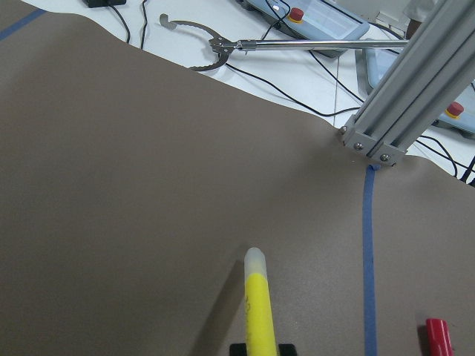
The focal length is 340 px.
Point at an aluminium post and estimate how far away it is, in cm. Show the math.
Position in the image: (404, 88)
Edges: (395, 61), (450, 103)
Apparent size = sqrt((450 - 395)^2 + (103 - 61)^2) = 69 px
True size ≈ 6.5 cm
Depth = focal length * true size / apparent size = 340 * 6.5 / 69 = 32.0 cm
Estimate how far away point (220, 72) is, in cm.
60.1
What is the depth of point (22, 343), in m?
0.190
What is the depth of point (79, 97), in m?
0.317
